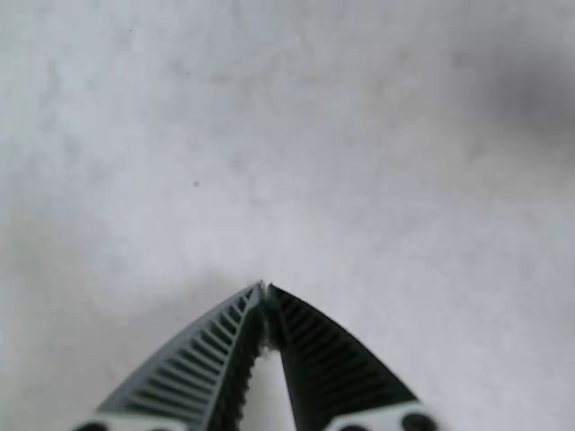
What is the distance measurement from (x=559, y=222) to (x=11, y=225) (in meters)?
0.20

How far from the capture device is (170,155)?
15.4cm

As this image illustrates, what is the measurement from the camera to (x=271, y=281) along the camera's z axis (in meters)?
0.14

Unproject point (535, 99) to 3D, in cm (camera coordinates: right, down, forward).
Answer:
(8.6, -4.1, 14.2)

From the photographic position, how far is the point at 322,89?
0.497 feet

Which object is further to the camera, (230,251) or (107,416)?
(230,251)

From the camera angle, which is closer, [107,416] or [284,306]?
[107,416]

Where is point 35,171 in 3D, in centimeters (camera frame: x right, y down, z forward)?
(-9.9, -1.8, 16.0)

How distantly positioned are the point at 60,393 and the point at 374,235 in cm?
12.2

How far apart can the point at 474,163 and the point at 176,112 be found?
111 mm

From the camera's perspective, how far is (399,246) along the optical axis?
0.453 ft

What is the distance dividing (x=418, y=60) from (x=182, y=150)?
0.306 ft

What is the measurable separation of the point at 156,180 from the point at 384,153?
8.4 cm

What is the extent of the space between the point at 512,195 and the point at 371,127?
0.172 ft

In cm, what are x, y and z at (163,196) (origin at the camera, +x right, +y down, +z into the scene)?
(-4.6, -0.8, 15.1)

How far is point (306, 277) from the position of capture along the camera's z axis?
0.458 feet

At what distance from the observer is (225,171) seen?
150 mm

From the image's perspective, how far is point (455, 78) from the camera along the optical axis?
0.15 meters

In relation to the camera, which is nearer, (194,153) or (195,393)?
(195,393)

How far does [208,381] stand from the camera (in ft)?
0.30

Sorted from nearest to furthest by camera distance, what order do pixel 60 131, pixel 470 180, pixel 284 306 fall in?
pixel 284 306 < pixel 470 180 < pixel 60 131

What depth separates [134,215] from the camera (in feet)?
0.50

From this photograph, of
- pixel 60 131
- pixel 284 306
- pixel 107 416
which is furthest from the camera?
pixel 60 131
